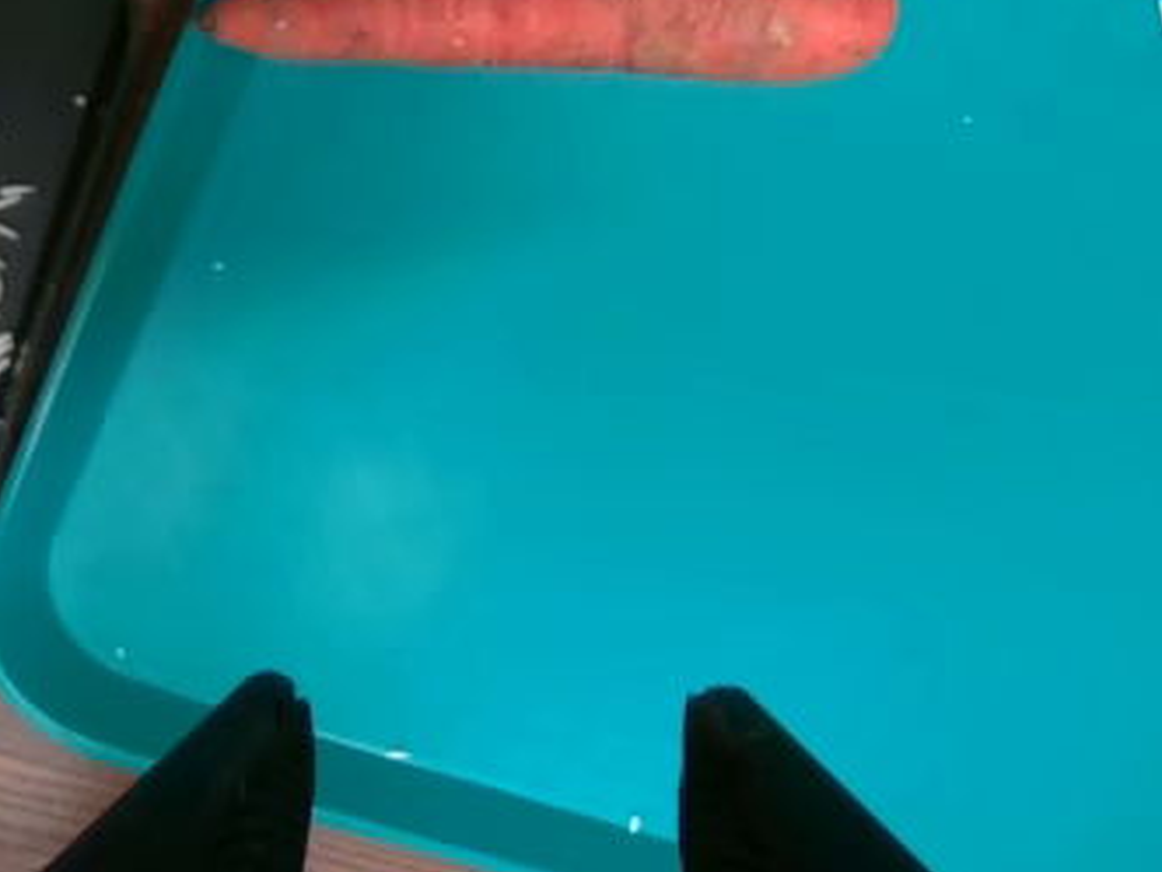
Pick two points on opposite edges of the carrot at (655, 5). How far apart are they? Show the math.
Physical size: about 12.6 cm
Edge pixels: (211, 5), (897, 5)
Size in the image = 897 - 211 = 686 px
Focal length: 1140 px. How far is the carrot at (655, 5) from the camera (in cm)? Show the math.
Distance = focal length * physical size / size in the image = 1140 * 12.6 / 686 = 20.9 cm
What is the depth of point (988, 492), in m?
0.29
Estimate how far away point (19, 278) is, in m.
0.24
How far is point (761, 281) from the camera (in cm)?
25.9
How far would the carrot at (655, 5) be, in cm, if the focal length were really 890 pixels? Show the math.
Distance = focal length * physical size / size in the image = 890 * 12.6 / 686 = 16.3 cm
